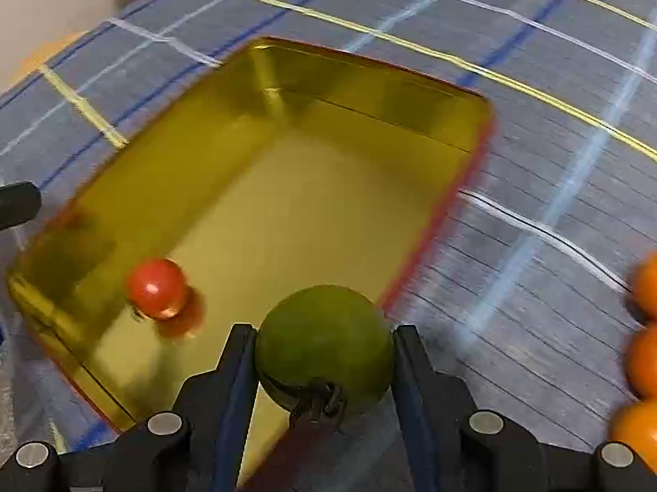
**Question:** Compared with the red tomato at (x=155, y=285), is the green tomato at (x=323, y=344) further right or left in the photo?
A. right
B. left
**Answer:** A

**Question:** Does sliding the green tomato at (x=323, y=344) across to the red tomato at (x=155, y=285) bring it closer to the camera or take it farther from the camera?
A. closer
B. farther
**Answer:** B

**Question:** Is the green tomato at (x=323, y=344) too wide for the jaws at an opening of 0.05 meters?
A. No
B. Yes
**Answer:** A

